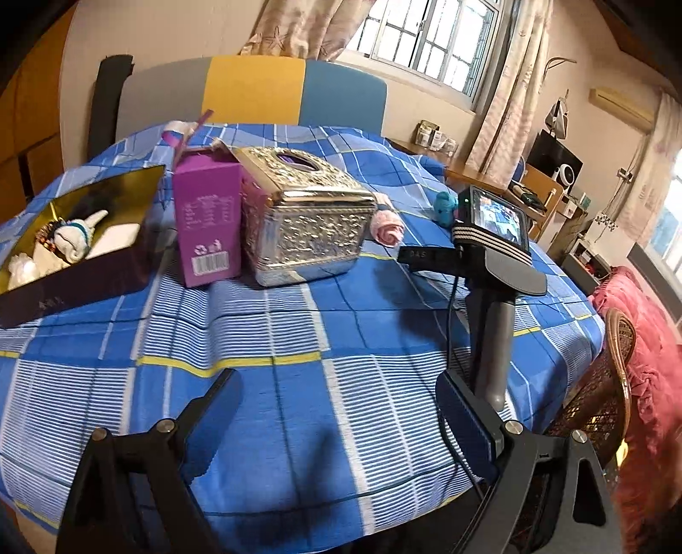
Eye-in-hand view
(1) How far is pixel <531, 232> away from the silver embossed tissue box at pixel <307, 217>? Reply in plain English.
Solution: Going straight from pixel <531, 232> to the silver embossed tissue box at pixel <307, 217> covers 2336 mm.
(2) How far is the purple carton at pixel <209, 217> away from the towel at pixel <388, 226>? Reply in plain English.
Solution: Going straight from the purple carton at pixel <209, 217> to the towel at pixel <388, 226> covers 250 mm.
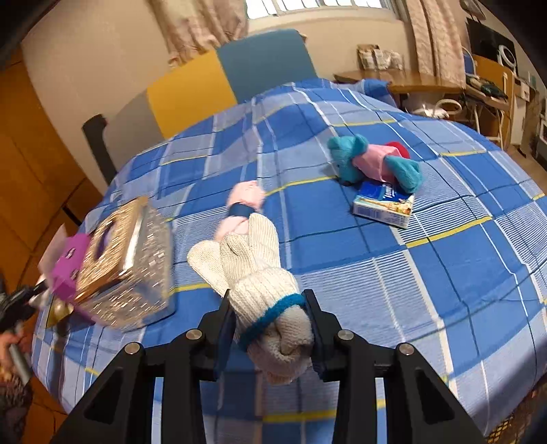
(3) How far is the rolled knit glove at pixel <260, 283> away from the tissue pack at pixel <383, 205>? Reply in plain English.
Solution: Going straight from the rolled knit glove at pixel <260, 283> to the tissue pack at pixel <383, 205> covers 196 mm.
(4) How far is pixel <389, 364> away from pixel <267, 406>? Reply in plain English.
Solution: Going straight from pixel <389, 364> to pixel <267, 406> covers 136 mm.
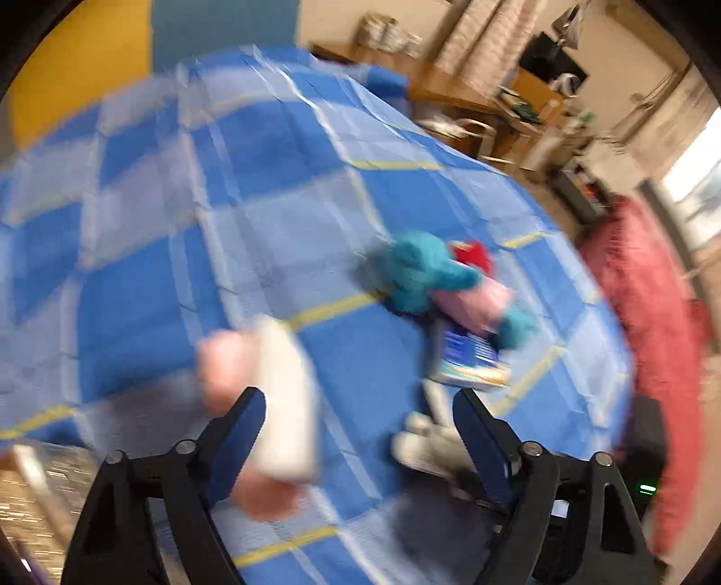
(5) How far is the pink rolled towel at pixel <221, 360> away from pixel <155, 383>? Reply in plain English.
Solution: Going straight from the pink rolled towel at pixel <221, 360> to pixel <155, 383> covers 74 mm.
(6) How far is pixel <341, 307> away from pixel <134, 200>? Reply in plain English.
Solution: Going straight from pixel <341, 307> to pixel <134, 200> covers 300 mm.
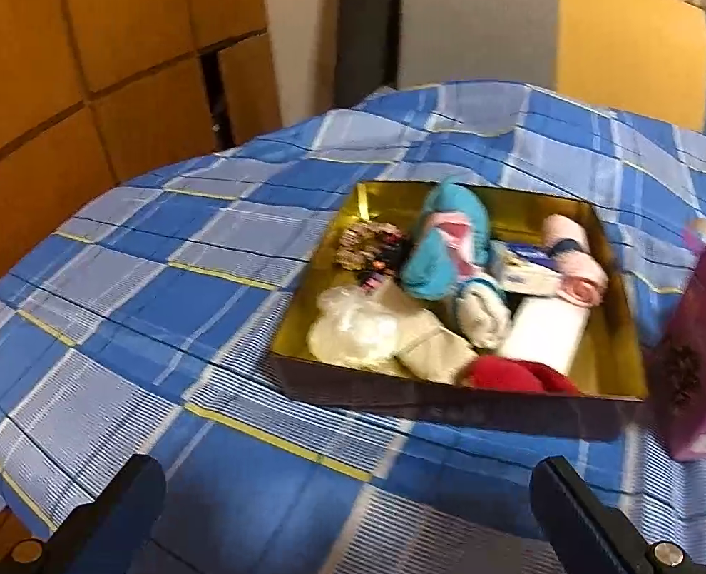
(7) How far is the dark scrunchie at pixel <367, 252> away from the gold-lined tray at pixel <614, 322>? Reply in plain English.
Solution: Going straight from the dark scrunchie at pixel <367, 252> to the gold-lined tray at pixel <614, 322> covers 250 mm.
(8) How far is pixel <358, 394> away from the red cloth at pixel <514, 380>? Reply in plain English.
Solution: Going straight from pixel <358, 394> to the red cloth at pixel <514, 380> covers 112 mm.
